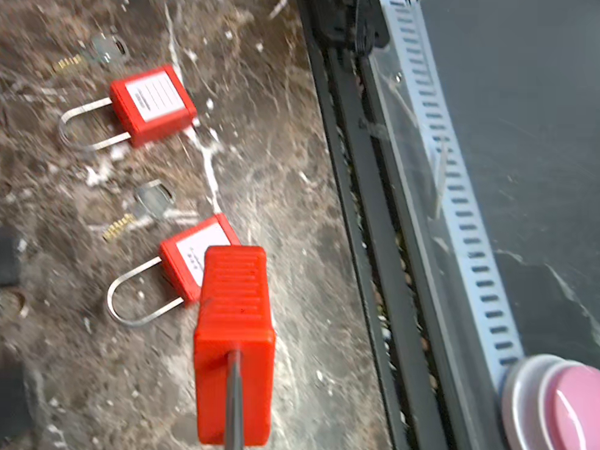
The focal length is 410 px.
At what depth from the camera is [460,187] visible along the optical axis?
0.37 m

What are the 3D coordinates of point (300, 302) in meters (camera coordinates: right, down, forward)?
(-0.002, 0.049, 0.276)

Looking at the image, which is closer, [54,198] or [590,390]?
[54,198]

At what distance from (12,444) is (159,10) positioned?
29.3 centimetres

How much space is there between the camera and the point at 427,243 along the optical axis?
1.095 feet

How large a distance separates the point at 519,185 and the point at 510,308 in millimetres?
114

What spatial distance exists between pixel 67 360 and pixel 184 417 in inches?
2.81

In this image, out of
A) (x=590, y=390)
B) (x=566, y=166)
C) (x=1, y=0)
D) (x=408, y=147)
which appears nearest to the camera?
(x=1, y=0)

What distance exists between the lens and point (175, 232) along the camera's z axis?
10.07 inches

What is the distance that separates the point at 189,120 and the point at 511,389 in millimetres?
281

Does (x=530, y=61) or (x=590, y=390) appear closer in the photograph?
(x=590, y=390)

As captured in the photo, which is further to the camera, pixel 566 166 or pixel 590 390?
pixel 566 166

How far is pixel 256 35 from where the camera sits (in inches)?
13.56

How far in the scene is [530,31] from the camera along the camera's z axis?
19.82 inches

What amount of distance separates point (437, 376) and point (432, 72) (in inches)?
10.15

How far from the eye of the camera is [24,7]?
0.27 meters

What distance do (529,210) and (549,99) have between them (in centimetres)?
14.1

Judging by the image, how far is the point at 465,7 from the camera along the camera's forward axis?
47.4 cm

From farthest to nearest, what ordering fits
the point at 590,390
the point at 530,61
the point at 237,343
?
1. the point at 530,61
2. the point at 590,390
3. the point at 237,343

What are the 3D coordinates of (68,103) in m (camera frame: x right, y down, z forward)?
(-0.155, -0.076, 0.255)

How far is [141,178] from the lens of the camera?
0.850 feet

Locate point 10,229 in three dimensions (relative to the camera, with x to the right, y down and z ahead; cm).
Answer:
(-16.1, 0.2, 20.4)

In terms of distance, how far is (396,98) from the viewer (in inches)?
14.96
